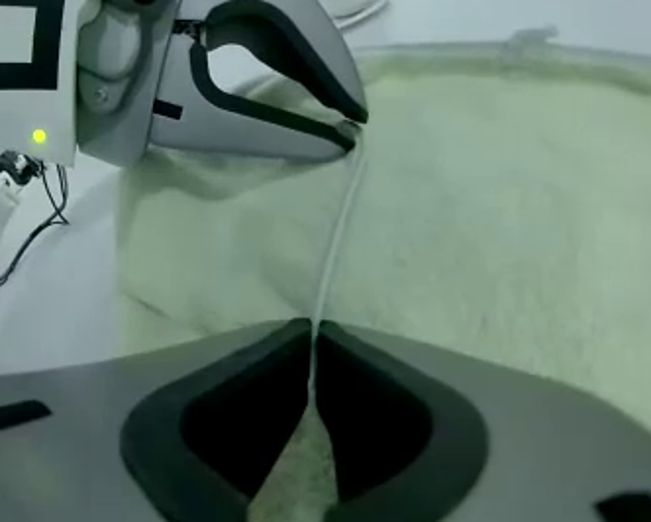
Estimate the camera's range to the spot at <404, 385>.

approximately 7.7 centimeters

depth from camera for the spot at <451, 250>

approximately 12.5 centimeters

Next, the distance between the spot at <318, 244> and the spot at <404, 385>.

approximately 7.9 centimeters

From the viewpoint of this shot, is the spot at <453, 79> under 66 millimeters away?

no

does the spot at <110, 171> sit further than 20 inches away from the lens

no

